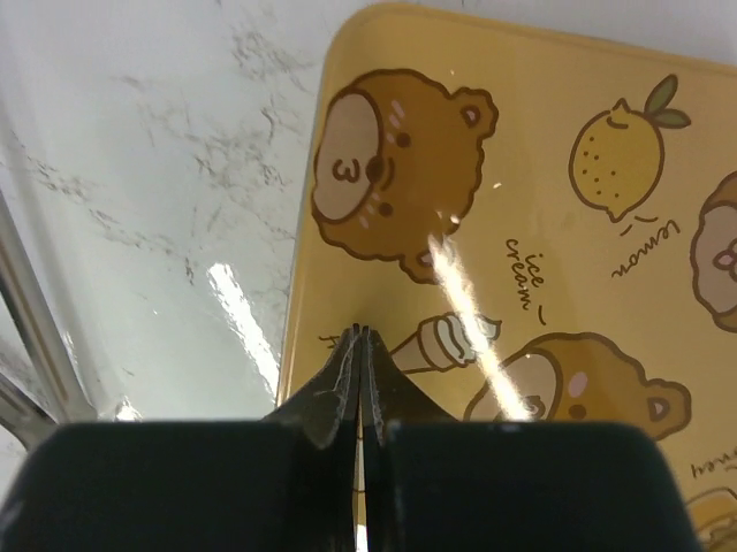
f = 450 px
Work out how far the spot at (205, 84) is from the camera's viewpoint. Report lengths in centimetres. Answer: 18.9 cm
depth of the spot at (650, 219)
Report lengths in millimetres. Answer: 141 mm
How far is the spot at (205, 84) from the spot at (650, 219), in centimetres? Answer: 17.6 cm
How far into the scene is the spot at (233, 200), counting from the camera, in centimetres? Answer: 20.2 cm
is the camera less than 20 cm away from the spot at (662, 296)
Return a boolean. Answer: true
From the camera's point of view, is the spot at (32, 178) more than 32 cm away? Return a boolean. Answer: false
